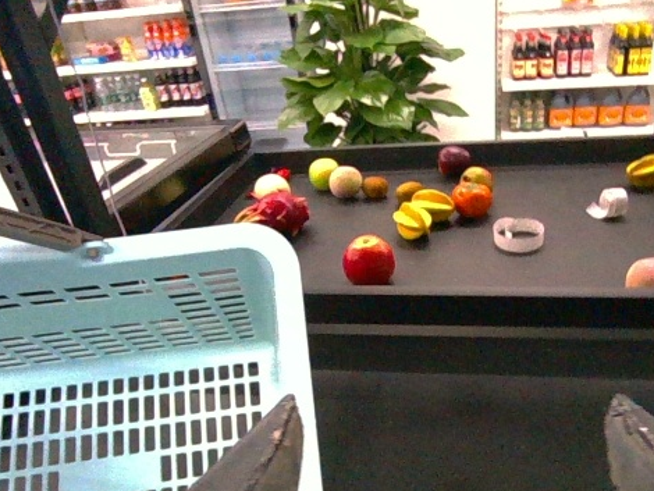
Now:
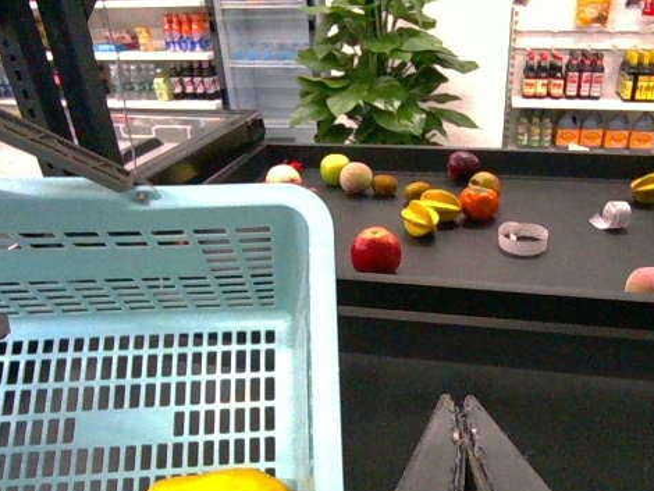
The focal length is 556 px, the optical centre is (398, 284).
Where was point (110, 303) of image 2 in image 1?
[83, 351]
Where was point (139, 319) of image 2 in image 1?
[116, 362]
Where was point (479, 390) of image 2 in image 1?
[483, 402]
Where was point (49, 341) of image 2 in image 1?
[25, 393]
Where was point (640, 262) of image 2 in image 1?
[641, 251]
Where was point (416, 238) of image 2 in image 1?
[410, 242]
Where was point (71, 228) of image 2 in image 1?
[24, 289]
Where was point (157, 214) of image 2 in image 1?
[113, 268]
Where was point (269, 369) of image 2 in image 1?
[254, 403]
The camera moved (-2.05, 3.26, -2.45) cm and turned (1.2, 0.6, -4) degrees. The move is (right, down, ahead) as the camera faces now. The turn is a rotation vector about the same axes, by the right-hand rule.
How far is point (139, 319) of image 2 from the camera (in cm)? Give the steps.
Same point in image 1: (116, 362)
Lens distortion: small
Corrected for the turn = (116, 362) rotated by (-1.2, -0.6, 4) degrees = (103, 354)
Shift in x = 103 - 139 = -36 px
Pixels from centre = 103 - 398 = -295 px
Depth = (focal length * move right - pixels from centre * move ahead) / shift = (556 * (-2.05) - (-295) * (-2.45)) / (-36) = (-1139.8 - 722.75) / (-36) = -1862.55 / (-36) = 51.7 cm
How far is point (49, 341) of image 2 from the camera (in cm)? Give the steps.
Same point in image 1: (25, 393)
Lens distortion: small
Corrected for the turn = (25, 393) rotated by (-1.2, -0.6, 4) degrees = (8, 379)
Shift in x = 8 - 49 = -41 px
Pixels from centre = 8 - 398 = -390 px
Depth = (focal length * move right - pixels from centre * move ahead) / shift = (556 * (-2.05) - (-390) * (-2.45)) / (-41) = (-1139.8 - 955.5) / (-41) = -2095.3 / (-41) = 51.1 cm
